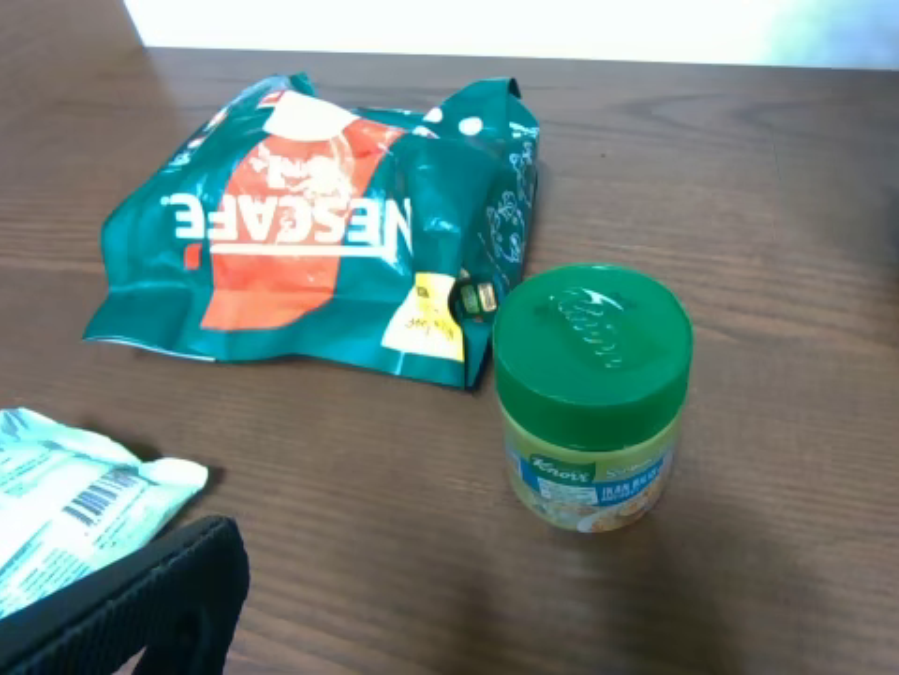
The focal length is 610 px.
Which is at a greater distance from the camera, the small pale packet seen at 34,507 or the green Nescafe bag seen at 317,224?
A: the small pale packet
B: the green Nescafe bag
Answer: B
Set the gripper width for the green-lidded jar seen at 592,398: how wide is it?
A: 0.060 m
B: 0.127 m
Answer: A
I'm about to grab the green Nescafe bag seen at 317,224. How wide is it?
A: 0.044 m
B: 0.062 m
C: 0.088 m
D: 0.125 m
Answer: D
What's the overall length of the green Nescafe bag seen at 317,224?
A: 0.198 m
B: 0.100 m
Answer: A
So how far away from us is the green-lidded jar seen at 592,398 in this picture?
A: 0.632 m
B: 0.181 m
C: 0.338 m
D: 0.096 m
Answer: B
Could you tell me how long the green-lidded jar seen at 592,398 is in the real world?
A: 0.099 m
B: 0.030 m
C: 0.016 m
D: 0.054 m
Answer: A
